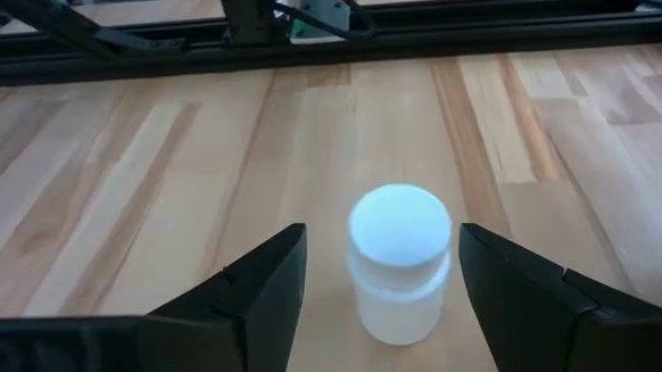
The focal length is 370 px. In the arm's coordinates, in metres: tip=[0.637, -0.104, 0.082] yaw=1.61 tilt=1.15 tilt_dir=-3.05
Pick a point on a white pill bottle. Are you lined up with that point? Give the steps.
White pill bottle: pixel (398, 263)
Spot straight below the gripper: (394, 284)
Gap right in the image ≈ 0.002 m
Gap up in the image ≈ 0.002 m
Image right, in the arm's axes = (cos(yaw), sin(yaw)) = (cos(1.61), sin(1.61)) = (-0.039, 0.999)
Image up, in the arm's axes = (-sin(yaw), cos(yaw)) = (-0.999, -0.039)
Move = gap right · image right + gap up · image up = 0.002 · (-0.039, 0.999) + 0.002 · (-0.999, -0.039) = (-0.002, 0.002) m
New position = tip + move = (0.637, -0.104) + (-0.002, 0.002) = (0.635, -0.102) m
Length of the move = √((-0.002)² + 0.002²) = 0.003 m
Lined up (within 0.02 m)? 0.003 < 0.02, so yes
